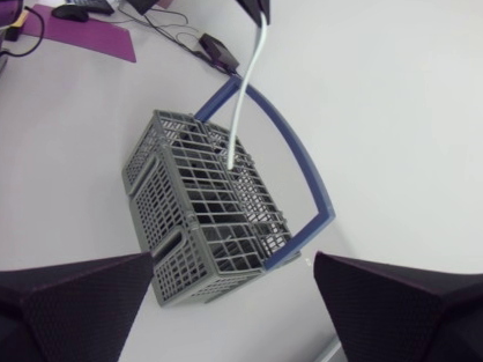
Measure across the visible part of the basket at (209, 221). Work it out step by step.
True size ≈ 18.3 cm
Edges: (135, 230), (255, 169)
Size in pixels = √((255 − 135)² + (230 − 169)²) = 135 px
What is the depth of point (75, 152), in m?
0.326
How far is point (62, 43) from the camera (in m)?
0.443
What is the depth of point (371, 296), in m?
0.062
